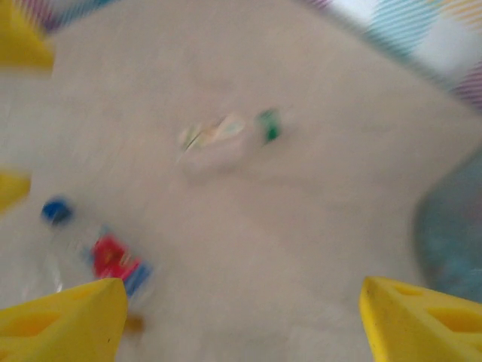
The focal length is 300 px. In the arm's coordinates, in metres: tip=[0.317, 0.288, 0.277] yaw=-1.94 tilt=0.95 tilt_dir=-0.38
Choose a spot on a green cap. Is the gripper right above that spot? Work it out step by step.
Green cap: at (268, 118)
Spot straight below the gripper: (239, 325)
Error right in the image ~ 0.041 m
Error up in the image ~ 0.238 m
Image right, in the arm's axes = (cos(yaw), sin(yaw)) = (cos(-1.94), sin(-1.94)) = (-0.361, -0.933)
Image up, in the arm's axes = (-sin(yaw), cos(yaw)) = (0.933, -0.361)
Move = error right * image right + error up * image up = 0.041 * (-0.361, -0.933) + 0.238 * (0.933, -0.361) = (0.207, -0.124) m
New position = tip + move = (0.317, 0.288) + (0.207, -0.124) = (0.524, 0.164) m
Length of the move = sqrt(0.207**2 + (-0.124)**2) = 0.241 m
Lined up (within 0.02 m)? 0.241 >= 0.02, so no
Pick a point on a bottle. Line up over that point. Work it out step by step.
Bottle: at (216, 146)
Spot straight below the gripper: (239, 325)
Error right in the image ~ -0.025 m
Error up in the image ~ 0.192 m
Image right, in the arm's axes = (cos(yaw), sin(yaw)) = (cos(-1.94), sin(-1.94)) = (-0.361, -0.933)
Image up, in the arm's axes = (-sin(yaw), cos(yaw)) = (0.933, -0.361)
Move = error right * image right + error up * image up = -0.025 * (-0.361, -0.933) + 0.192 * (0.933, -0.361) = (0.188, -0.046) m
New position = tip + move = (0.317, 0.288) + (0.188, -0.046) = (0.505, 0.242) m
Length of the move = sqrt(0.188**2 + (-0.046)**2) = 0.194 m
Lined up before the move (within 0.02 m)? 0.194 >= 0.02, so no
